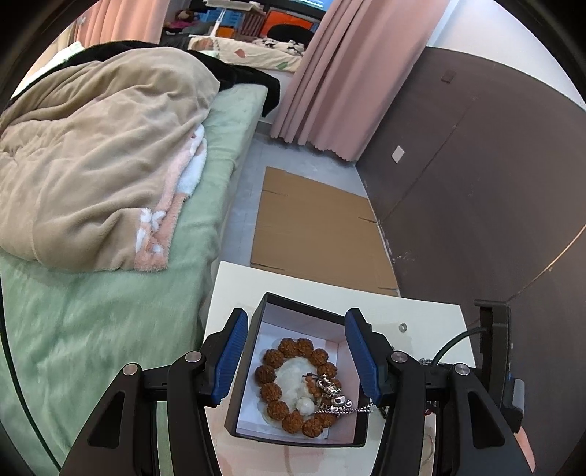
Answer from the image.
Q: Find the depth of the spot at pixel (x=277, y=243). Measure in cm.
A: 90.1
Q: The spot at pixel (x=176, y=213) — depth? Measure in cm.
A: 26.0
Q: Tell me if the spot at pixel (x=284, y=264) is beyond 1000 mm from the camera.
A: No
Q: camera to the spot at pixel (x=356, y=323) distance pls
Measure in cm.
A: 10.1
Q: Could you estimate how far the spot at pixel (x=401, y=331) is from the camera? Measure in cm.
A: 27.8
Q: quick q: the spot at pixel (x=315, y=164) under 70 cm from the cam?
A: No
